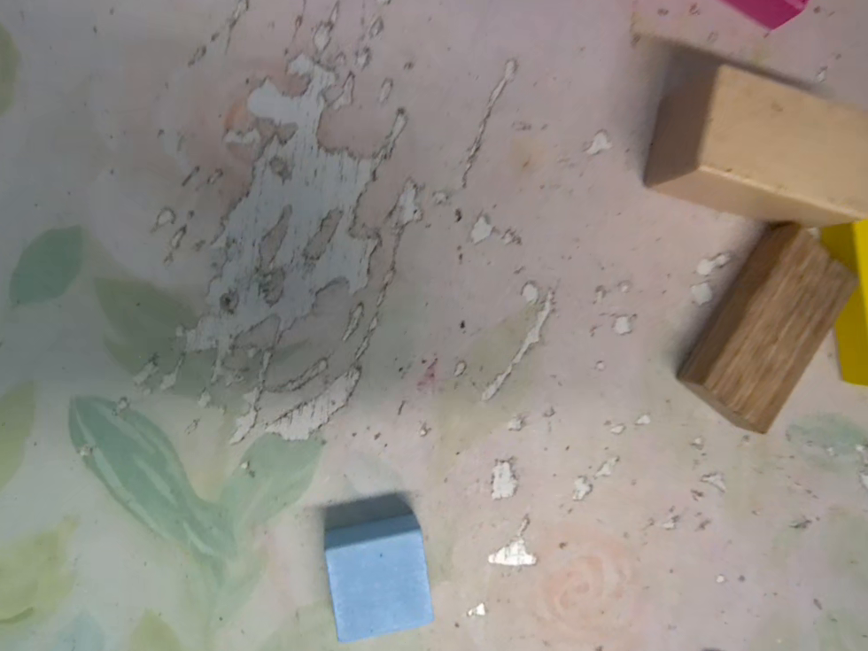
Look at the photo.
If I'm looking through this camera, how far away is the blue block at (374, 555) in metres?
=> Looks like 0.179 metres.
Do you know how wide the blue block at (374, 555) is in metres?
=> About 0.029 metres, judging by the image.
